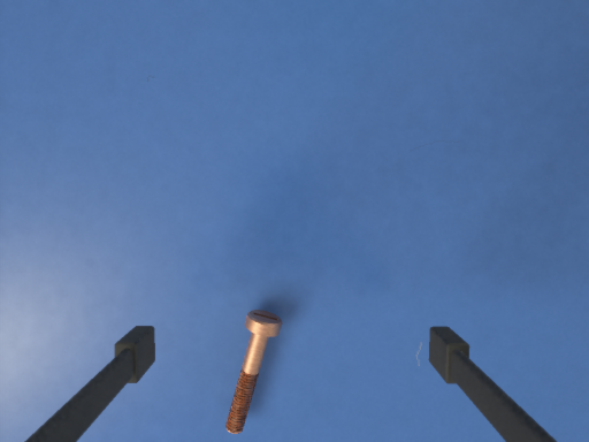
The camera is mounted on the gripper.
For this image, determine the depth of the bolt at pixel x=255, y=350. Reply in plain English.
Along the camera's viewing axis, the bolt at pixel x=255, y=350 is 15.2 cm out.
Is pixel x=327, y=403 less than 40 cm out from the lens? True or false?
true
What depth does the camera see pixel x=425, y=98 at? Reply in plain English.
Looking through the camera, pixel x=425, y=98 is about 15.6 cm away.
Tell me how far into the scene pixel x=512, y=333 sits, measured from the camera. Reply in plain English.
Pixel x=512, y=333 has a depth from the camera of 16.7 cm.
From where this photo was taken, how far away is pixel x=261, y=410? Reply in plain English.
Pixel x=261, y=410 lies at roughly 16.6 cm from the camera.
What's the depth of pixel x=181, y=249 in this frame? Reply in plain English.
In this image, the depth of pixel x=181, y=249 is roughly 15.8 cm.
